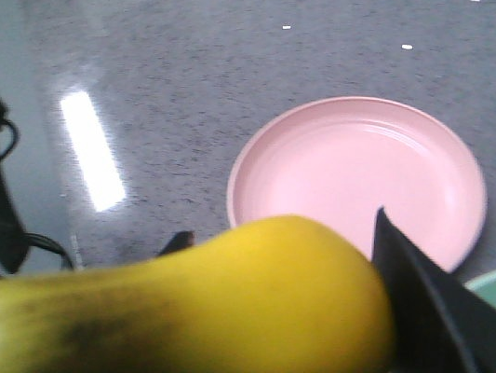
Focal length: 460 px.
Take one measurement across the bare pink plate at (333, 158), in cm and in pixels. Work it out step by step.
True size ≈ 19.2 cm
Edge pixels: (244, 147), (486, 204)
Size in the image = sqrt((486 - 244)^2 + (204 - 147)^2) = 249 px
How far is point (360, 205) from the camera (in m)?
0.370
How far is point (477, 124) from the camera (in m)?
0.414
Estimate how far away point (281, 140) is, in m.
0.410
